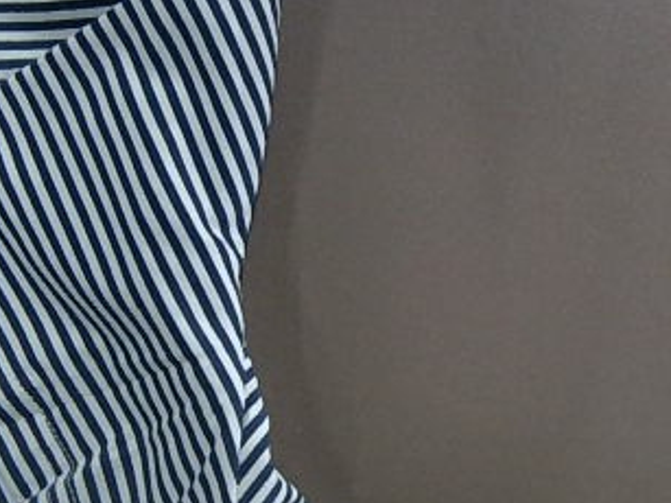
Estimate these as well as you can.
<question>Find out if the surface at 514,211 is farther than 500 mm from the camera</question>
<answer>No.</answer>
<question>Give me the range from the camera to the surface at 624,211. Report lengths in mm. Roughly is fine. Just the number.</question>
<answer>316</answer>
<question>Depth of the surface at 344,294 from the viewer, in mm? Roughly is fine. Just the number.</question>
<answer>328</answer>
<question>depth from camera for the surface at 121,377
Report lengths in mm. Roughly is fine. Just the number.</question>
<answer>332</answer>
<question>What's the depth to the surface at 261,121, in mm? Roughly is fine. Just the number.</question>
<answer>329</answer>
<question>Find the depth of the surface at 339,431. Report lengths in mm. Roughly is fine. Just the number.</question>
<answer>325</answer>
